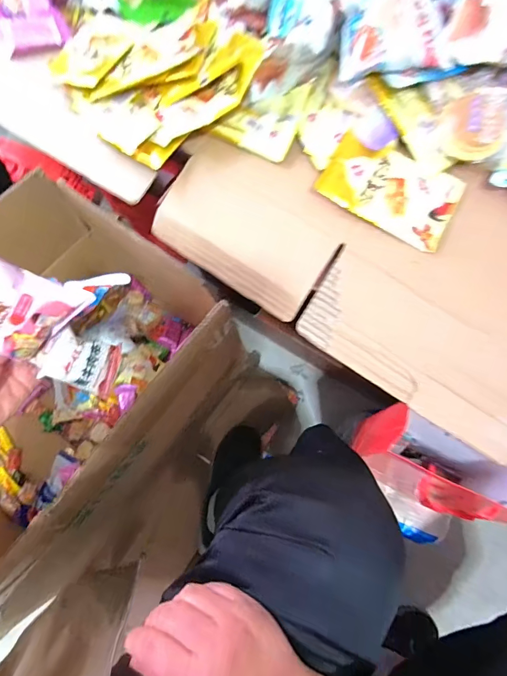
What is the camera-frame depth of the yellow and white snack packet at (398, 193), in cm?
44.7
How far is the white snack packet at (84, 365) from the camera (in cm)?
45.6
